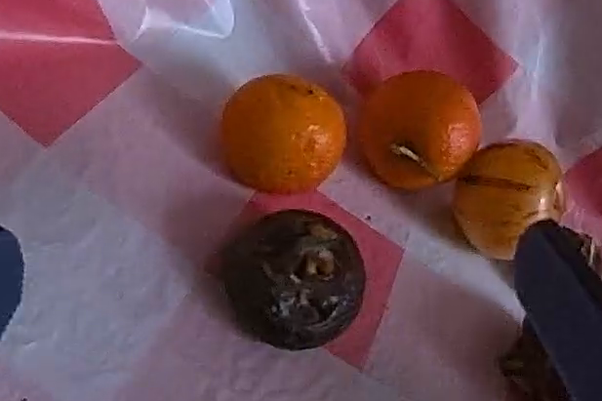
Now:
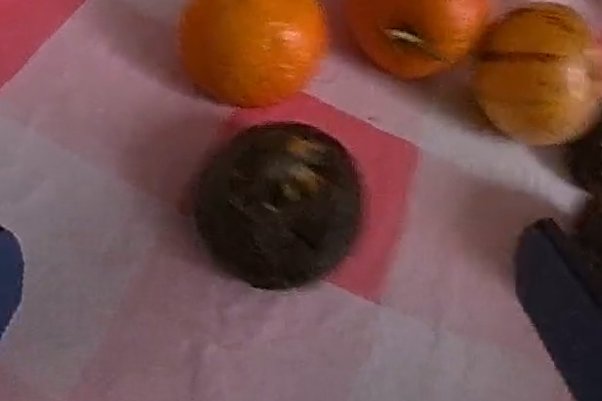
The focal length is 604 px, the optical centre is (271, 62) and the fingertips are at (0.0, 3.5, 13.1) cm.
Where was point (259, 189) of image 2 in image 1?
[288, 262]
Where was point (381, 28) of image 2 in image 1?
[388, 143]
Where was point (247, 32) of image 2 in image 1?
[288, 130]
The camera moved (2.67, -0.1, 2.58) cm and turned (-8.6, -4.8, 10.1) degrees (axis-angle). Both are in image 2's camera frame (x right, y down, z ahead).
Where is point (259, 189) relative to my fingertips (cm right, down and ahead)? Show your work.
Match in image 1: (288, 262)
Lens distortion: small
Corrected for the turn = (288, 262) rotated by (8.6, 4.8, -10.1) degrees = (363, 157)
Parallax in x = 363 − 259 = 104 px
Pixels from centre = 363 − 271 = 92 px
Depth = (focal length × move right − pixels from centre × move ahead) / parallax = (604 × 2.67 − 92 × 2.58) / 104 = (1612.68 − 237.36) / 104 = 1375.32 / 104 = 13.2 cm
Right of the camera = (x − centre x) × depth / focal length = (259 − 271) × 13.2 / 604 = -0.3 cm
Down from the camera = (y − centre y) × depth / focal length = (189 − 62) × 13.2 / 604 = 2.8 cm
From the fingertips = (right, down, depth) − fingertips = (-0.3, 2.8, 13.2) − (0.0, 3.5, 13.1) = (-0.3, -0.7, 0.1) cm
Would the fingertips close on that exact spot? yes
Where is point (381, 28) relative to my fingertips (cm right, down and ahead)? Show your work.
Match in image 1: (388, 143)
Lens distortion: small
Corrected for the turn = (388, 143) rotated by (8.6, 4.8, -10.1) degrees = (445, 26)
Parallax in x = 445 − 381 = 64 px
Pixels from centre = 445 − 271 = 174 px
Depth = (focal length × move right − pixels from centre × move ahead) / parallax = (604 × 2.67 − 174 × 2.58) / 64 = (1612.68 − 448.92) / 64 = 1163.76 / 64 = 18.2 cm
Right of the camera = (x − centre x) × depth / focal length = (381 − 271) × 18.2 / 604 = 3.3 cm
Down from the camera = (y − centre y) × depth / focal length = (28 − 62) × 18.2 / 604 = -1.0 cm
From the fingertips = (right, down, depth) − fingertips = (3.3, -1.0, 18.2) − (0.0, 3.5, 13.1) = (3.3, -4.5, 5.1) cm
Would the fingertips close on that exact spot? no
